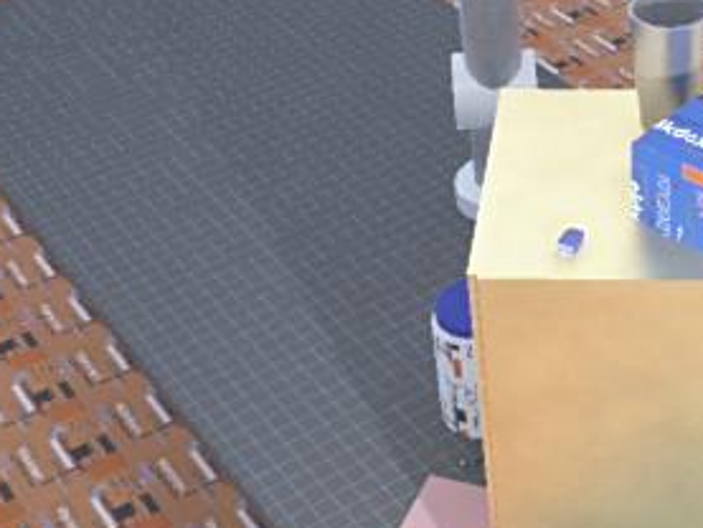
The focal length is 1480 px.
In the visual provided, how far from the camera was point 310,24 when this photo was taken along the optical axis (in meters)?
2.264

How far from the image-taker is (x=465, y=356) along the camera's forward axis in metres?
1.455

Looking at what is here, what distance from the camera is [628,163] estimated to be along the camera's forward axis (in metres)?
1.151

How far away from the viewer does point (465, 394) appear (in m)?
1.487

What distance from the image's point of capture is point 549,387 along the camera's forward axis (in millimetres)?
1114

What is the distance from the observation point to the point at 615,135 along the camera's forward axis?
1.184 m

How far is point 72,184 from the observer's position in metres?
1.989
